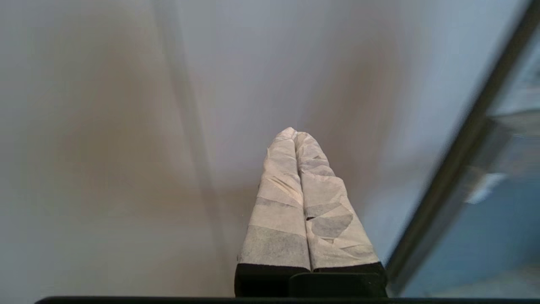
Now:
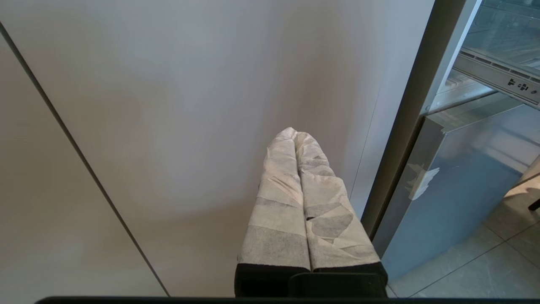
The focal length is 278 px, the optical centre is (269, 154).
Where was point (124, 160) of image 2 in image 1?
[216, 122]
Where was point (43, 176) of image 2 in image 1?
[156, 127]
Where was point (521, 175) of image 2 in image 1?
out of view
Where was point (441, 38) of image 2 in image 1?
[523, 38]
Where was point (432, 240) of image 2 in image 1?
[482, 255]
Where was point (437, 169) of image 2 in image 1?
[499, 173]
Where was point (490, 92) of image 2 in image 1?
out of view
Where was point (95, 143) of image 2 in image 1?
[198, 105]
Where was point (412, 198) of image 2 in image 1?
[470, 202]
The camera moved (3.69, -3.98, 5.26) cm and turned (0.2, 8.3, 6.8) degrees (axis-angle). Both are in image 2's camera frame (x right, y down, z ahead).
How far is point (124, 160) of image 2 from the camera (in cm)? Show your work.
Match in image 1: (216, 122)
Lens distortion: small
With the camera's turn undone = (216, 122) rotated by (-0.2, -8.3, -6.8) degrees = (169, 131)
Parallax in x = 169 − 124 = 45 px
Pixels from centre = 169 − 269 = -100 px
Depth = (focal length × move right − pixels from centre × move ahead) / parallax = (278 × 3.69 − (-100) × 5.26) / 45 = (1025.82 − (-526)) / 45 = 1551.82 / 45 = 34.5 cm
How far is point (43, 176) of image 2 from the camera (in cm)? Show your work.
Match in image 1: (156, 127)
Lens distortion: small
With the camera's turn undone = (156, 127) rotated by (-0.2, -8.3, -6.8) degrees = (103, 143)
Parallax in x = 103 − 43 = 60 px
Pixels from centre = 103 − 269 = -166 px
Depth = (focal length × move right − pixels from centre × move ahead) / parallax = (278 × 3.69 − (-166) × 5.26) / 60 = (1025.82 − (-873.16)) / 60 = 1898.98 / 60 = 31.6 cm
